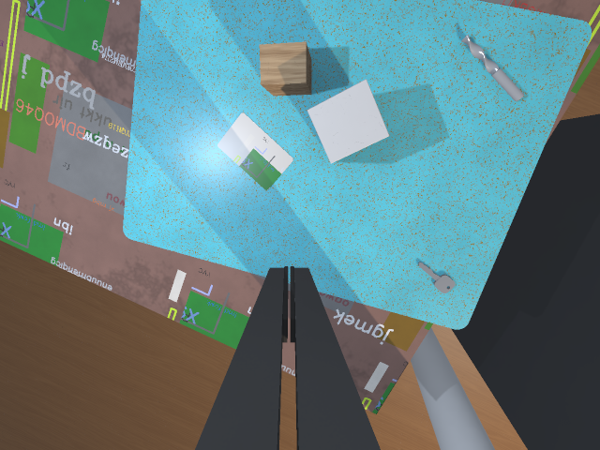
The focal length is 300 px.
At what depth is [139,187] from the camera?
0.406m

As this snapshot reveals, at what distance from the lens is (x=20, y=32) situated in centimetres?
38.1

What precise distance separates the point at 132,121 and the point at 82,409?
84.43 inches

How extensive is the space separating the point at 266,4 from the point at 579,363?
2.344 ft

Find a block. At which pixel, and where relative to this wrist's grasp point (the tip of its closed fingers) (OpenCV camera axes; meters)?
(348, 122), offset (0.050, -0.120, 0.128)

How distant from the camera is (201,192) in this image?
1.298 ft

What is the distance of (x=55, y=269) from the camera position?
156.6cm

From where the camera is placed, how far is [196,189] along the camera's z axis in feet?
1.298

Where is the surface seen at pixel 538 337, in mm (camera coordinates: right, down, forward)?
(474, 223, 589)

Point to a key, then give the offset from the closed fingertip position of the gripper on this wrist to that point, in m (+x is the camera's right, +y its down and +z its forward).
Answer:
[439,279], offset (0.181, 0.044, 0.230)

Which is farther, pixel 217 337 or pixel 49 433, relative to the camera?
pixel 49 433

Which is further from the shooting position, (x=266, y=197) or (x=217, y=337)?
(x=217, y=337)

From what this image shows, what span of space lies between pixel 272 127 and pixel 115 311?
5.383ft

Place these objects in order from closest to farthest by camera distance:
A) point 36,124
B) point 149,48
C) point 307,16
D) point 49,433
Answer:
point 307,16, point 149,48, point 36,124, point 49,433

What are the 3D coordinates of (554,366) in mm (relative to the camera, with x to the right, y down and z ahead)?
(458, 254, 533)

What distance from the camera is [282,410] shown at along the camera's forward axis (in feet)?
5.149

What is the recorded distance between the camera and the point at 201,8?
13.58 inches

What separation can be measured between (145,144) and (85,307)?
1.630m

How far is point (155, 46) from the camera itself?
36.2 cm

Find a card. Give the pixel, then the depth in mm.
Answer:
(255, 151), 373 mm
